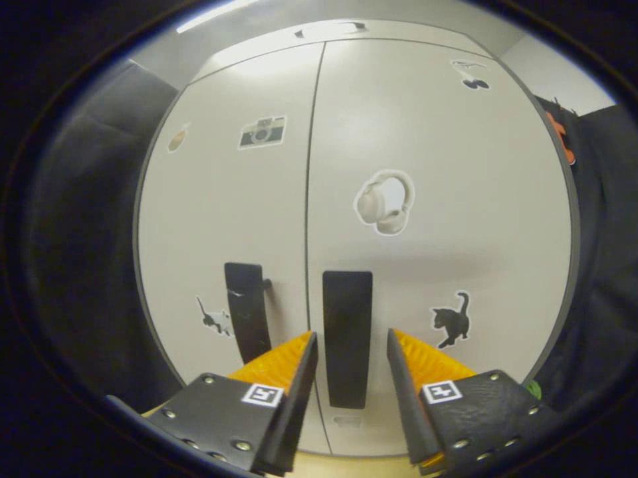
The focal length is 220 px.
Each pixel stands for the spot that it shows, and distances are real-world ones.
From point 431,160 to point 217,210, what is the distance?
19.2cm

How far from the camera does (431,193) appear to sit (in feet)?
0.46

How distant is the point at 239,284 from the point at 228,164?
0.13 m

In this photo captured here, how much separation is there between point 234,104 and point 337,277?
239 millimetres

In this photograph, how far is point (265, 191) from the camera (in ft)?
0.57

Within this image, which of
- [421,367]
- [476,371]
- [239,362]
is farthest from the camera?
[239,362]

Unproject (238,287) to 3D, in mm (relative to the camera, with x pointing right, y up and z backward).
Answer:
(-57, -38, -139)

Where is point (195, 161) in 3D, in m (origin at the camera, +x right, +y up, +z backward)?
(-0.141, 0.096, -0.195)

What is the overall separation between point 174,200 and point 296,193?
0.15 metres

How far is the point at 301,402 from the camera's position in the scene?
0.07 m

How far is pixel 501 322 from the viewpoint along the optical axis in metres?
0.12

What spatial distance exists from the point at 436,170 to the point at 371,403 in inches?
10.18

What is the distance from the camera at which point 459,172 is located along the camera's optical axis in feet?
0.44

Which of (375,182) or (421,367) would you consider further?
(375,182)

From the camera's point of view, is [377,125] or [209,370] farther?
[209,370]

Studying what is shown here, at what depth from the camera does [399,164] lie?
0.477 feet

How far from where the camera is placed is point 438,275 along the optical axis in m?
0.14

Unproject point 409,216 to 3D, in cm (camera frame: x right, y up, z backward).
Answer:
(6.5, 1.9, -14.4)

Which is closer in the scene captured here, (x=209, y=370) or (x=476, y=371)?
(x=476, y=371)

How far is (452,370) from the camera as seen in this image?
0.07m

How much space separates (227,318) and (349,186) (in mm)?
179

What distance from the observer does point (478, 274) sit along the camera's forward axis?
130mm

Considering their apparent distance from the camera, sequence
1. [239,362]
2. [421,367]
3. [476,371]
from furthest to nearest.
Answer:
[239,362] > [476,371] > [421,367]
